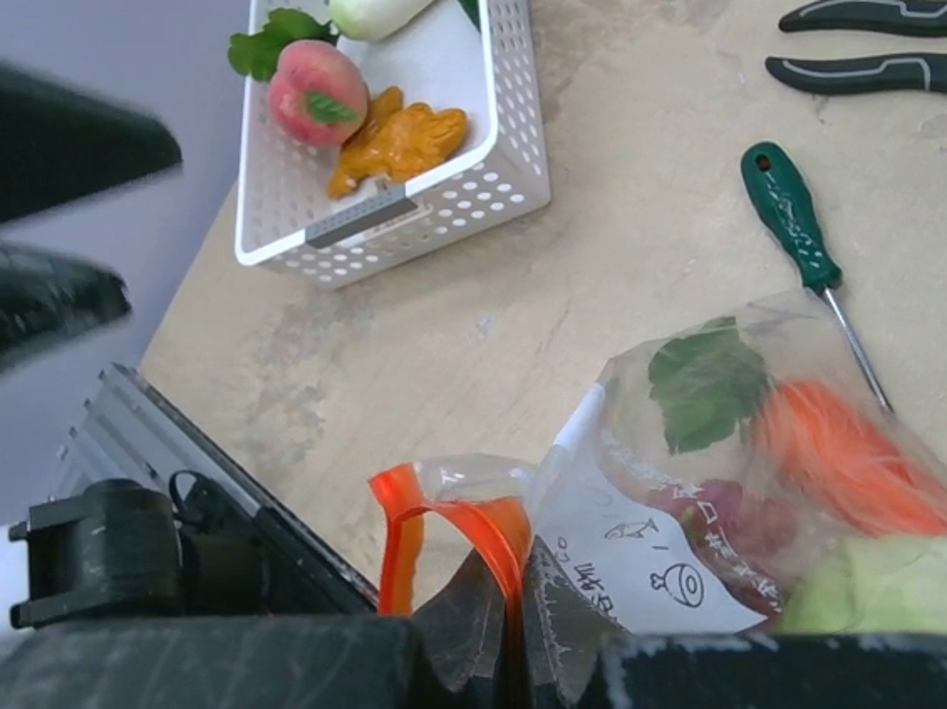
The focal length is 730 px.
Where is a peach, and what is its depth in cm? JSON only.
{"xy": [315, 84], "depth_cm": 50.3}
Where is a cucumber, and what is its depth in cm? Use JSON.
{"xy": [376, 7], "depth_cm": 55.3}
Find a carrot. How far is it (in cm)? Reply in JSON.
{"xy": [838, 460], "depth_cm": 30.4}
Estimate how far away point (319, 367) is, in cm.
54.2
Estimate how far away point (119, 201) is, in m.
0.624
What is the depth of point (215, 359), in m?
0.608
